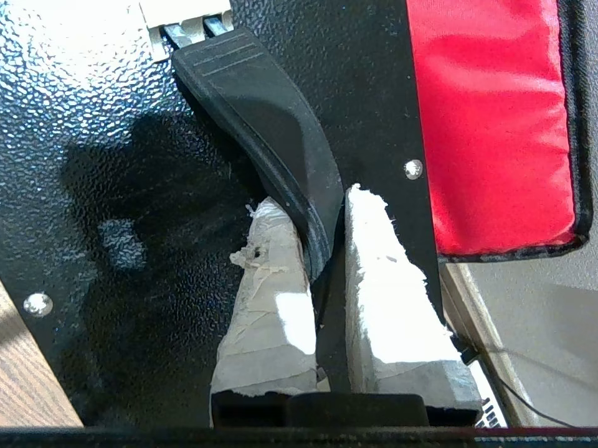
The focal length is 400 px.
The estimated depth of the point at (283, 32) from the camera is 12.9 cm.
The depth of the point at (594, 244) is 28.9 cm.
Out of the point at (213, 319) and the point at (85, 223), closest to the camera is the point at (85, 223).
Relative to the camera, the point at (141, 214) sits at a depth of 12.3 cm.
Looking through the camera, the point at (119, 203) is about 12.0 cm away.
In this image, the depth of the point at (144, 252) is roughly 12.7 cm.
